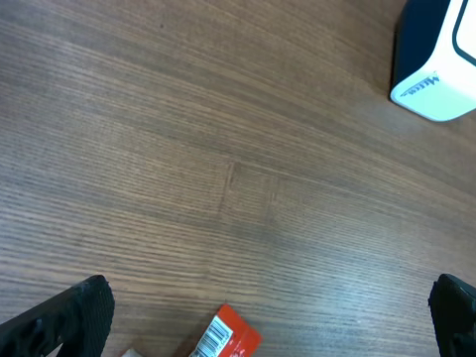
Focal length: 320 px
**Question:** if the hand moves 10 centimeters straight ahead, does it still fall short of the barcode strip at pixel (209, 340)
Yes or no?
**Answer:** no

**Question:** How far away along the pointing direction is the red packet at pixel (231, 340) from the gripper fingertips?
**Answer:** approximately 6 centimeters

**Question:** To point the jaws dead-on at the barcode strip at pixel (209, 340), how much should they move horizontally and vertically in the gripper's own frame?
**Answer:** 4 centimeters left; 10 centimeters down

**Question:** Before grasping the red packet at pixel (231, 340), what lateral and vertical alignment move is needed?
**Answer:** 3 centimeters left; 11 centimeters down

